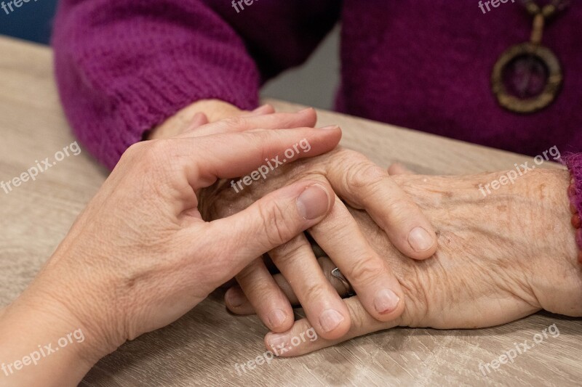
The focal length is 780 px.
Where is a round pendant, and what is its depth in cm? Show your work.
Location: (527, 78)
Endpoints: (499, 103), (553, 54)
Size in the image = √((553 - 499)² + (103 - 54)²) = 73 px
Real size ≈ 4.5 cm
Distance from the camera = focal length × real size / size in the image = 780 × 4.5 / 73 = 48.1 cm
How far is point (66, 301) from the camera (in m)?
0.345
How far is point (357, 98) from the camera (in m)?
0.557
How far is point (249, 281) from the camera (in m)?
0.382
